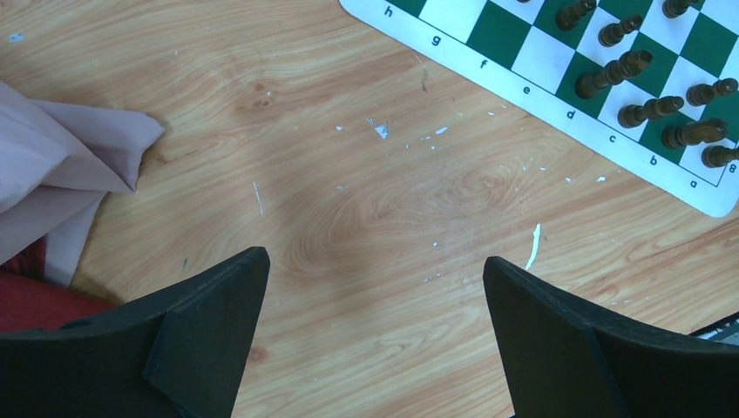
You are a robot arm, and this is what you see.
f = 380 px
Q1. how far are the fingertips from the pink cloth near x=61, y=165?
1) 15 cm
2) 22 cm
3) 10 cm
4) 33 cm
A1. 1

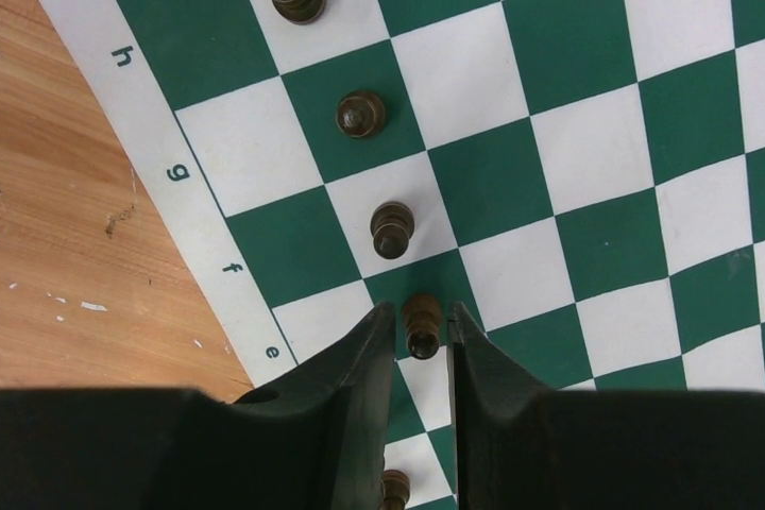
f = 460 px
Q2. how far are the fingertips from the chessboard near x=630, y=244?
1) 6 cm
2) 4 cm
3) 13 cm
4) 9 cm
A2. 4

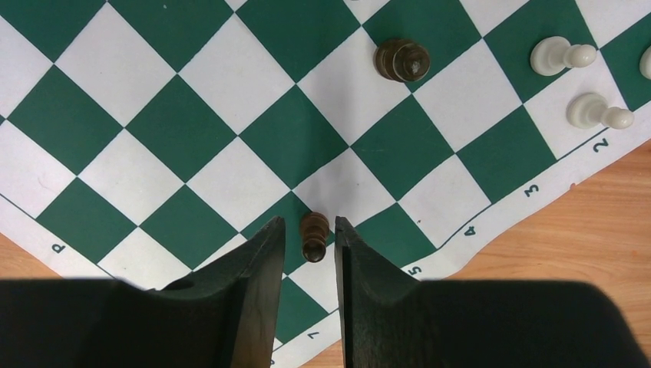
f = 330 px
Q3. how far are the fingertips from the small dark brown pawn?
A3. 1 cm.

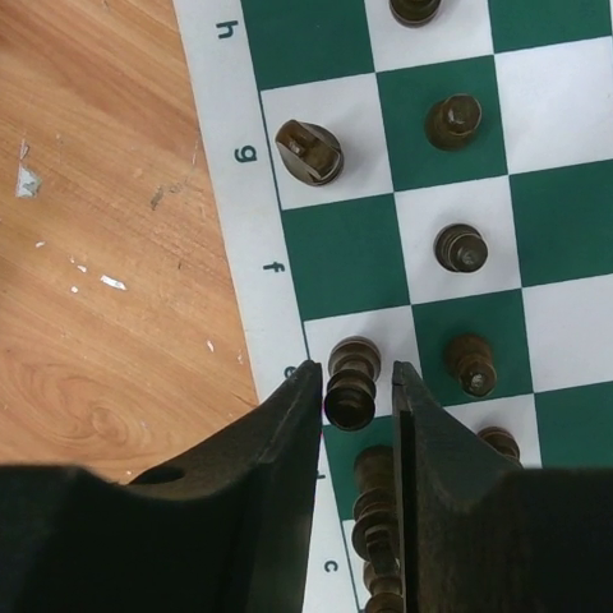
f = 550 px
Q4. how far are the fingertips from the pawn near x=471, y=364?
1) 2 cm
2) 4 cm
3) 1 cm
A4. 2

